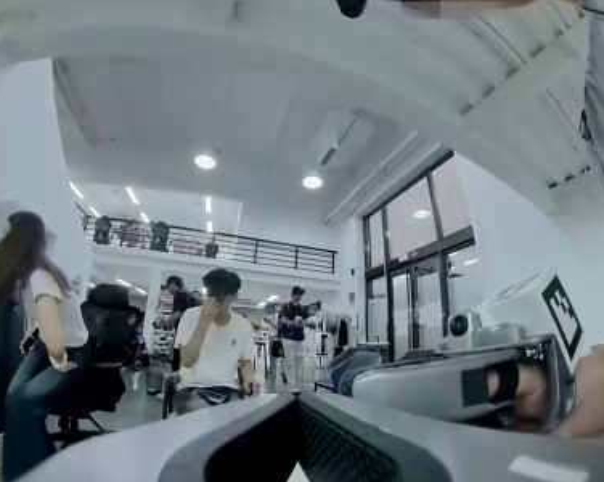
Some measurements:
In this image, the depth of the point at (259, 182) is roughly 688 cm.
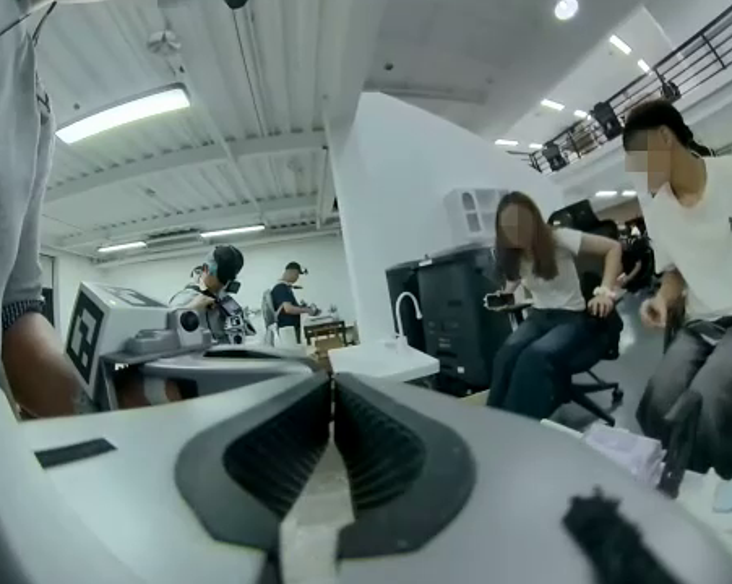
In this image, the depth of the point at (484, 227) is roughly 275 cm.
